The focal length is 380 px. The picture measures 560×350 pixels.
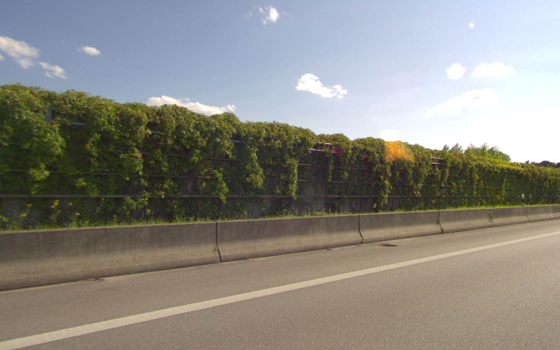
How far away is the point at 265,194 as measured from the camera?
11.6 meters

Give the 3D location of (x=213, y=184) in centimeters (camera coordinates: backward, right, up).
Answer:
(-1061, -183, -27)

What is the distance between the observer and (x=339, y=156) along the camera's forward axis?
13574 mm

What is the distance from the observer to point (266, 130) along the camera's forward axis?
11.6 meters

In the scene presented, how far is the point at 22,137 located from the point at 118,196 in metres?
2.15

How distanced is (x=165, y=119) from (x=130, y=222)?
2526 mm

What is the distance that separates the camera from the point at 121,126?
869cm

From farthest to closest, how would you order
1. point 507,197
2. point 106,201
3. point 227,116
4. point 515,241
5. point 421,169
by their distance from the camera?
point 507,197 > point 421,169 > point 515,241 > point 227,116 > point 106,201

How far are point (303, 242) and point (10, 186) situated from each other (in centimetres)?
652

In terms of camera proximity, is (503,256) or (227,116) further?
(227,116)

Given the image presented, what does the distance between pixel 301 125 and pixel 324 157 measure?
144 centimetres

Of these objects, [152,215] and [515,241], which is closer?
[152,215]

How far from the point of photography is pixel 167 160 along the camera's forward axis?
9664 millimetres

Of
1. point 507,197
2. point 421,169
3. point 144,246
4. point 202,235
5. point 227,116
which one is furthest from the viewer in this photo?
point 507,197

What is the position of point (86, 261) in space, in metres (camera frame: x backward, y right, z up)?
(-6.75, -3.41, -1.46)

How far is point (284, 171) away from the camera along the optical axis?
40.2 feet

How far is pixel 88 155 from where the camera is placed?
28.3 ft

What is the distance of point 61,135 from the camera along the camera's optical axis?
8.24 metres

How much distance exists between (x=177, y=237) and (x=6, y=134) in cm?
371

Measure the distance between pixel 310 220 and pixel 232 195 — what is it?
2303 mm

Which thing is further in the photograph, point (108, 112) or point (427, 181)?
point (427, 181)

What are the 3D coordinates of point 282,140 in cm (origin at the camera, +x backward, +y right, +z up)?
(-1193, 9, 104)

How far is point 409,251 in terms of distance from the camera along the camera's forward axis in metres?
9.72
